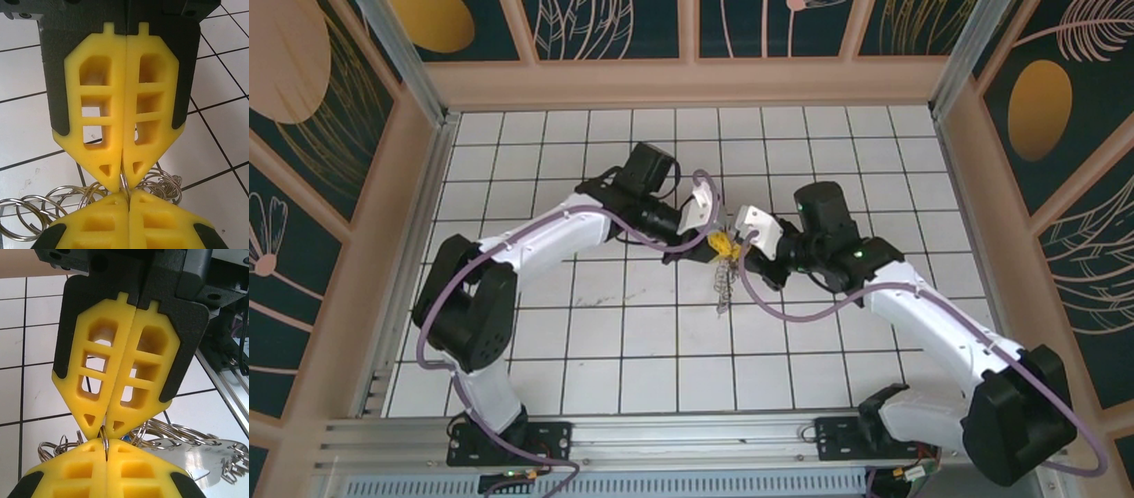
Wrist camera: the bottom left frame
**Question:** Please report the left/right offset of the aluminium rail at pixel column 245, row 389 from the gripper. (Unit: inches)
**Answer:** Roughly 8.9 inches to the right for the aluminium rail at pixel column 245, row 389.

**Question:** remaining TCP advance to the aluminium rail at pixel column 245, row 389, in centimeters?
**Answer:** Estimated 21.6 centimeters.

